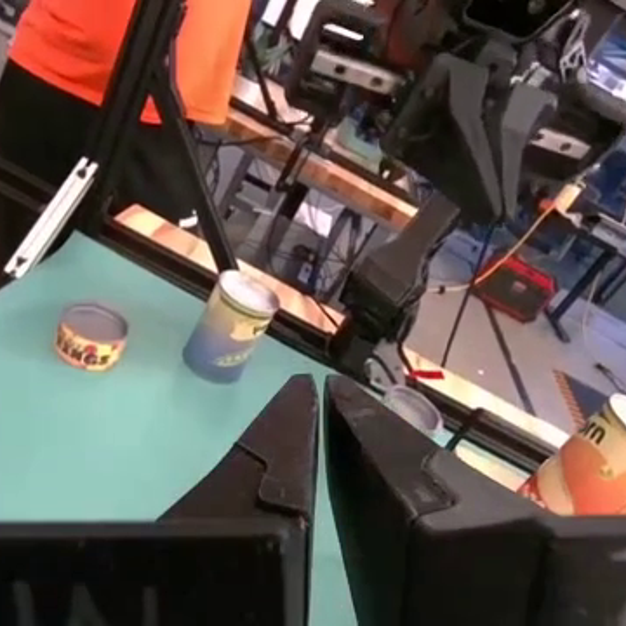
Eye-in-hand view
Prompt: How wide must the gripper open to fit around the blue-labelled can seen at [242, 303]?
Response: 2.3 inches

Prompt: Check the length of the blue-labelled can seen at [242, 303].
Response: 4.4 inches

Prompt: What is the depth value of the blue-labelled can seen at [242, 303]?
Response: 21.7 inches

